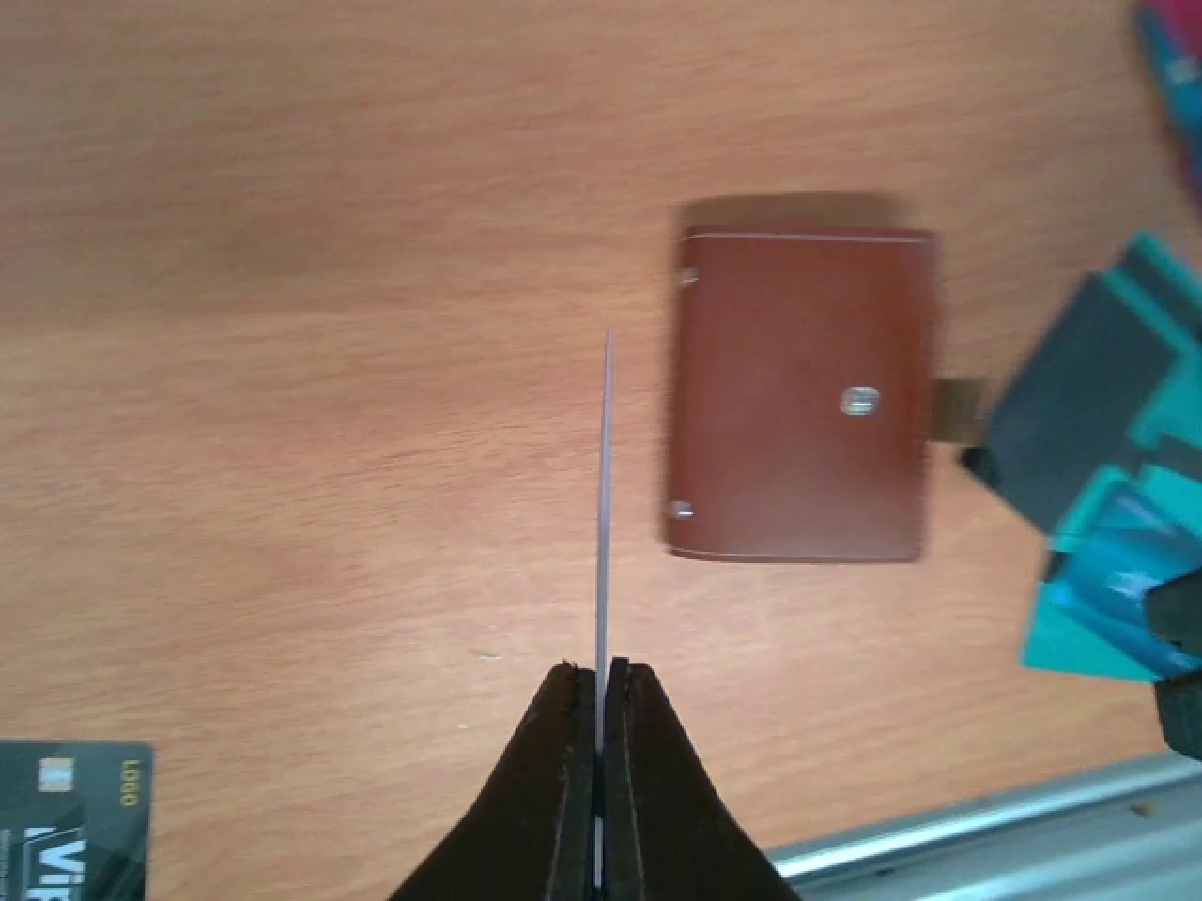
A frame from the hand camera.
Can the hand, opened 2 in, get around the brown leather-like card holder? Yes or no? No.
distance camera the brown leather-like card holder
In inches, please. ~8.8 in.
